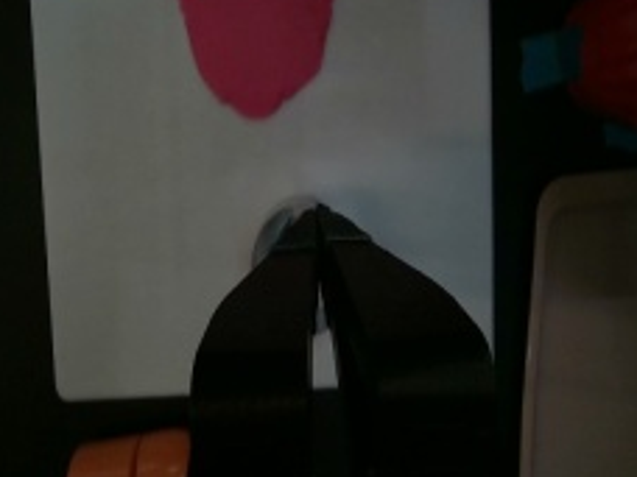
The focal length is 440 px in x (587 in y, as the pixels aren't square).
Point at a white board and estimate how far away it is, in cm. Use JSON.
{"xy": [157, 193], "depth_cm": 25.4}
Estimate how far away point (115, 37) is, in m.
0.25
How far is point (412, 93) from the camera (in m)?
0.25
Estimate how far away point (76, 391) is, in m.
0.26
